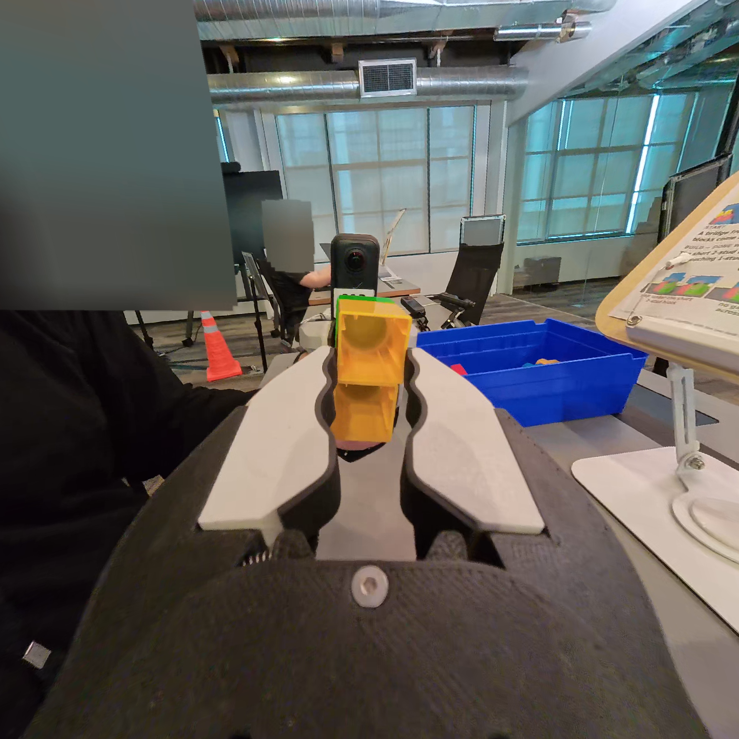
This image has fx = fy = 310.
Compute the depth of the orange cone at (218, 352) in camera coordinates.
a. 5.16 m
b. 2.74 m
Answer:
b.
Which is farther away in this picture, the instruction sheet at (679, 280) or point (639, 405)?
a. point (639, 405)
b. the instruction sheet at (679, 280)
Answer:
a.
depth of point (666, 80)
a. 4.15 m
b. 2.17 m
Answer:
a.
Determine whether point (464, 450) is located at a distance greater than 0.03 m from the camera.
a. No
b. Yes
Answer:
b.
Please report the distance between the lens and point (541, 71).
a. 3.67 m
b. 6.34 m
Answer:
a.
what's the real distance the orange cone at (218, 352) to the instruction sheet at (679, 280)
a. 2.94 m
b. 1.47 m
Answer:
a.
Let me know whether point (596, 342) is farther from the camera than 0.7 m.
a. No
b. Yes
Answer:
a.
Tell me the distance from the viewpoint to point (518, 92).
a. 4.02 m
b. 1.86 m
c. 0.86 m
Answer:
a.
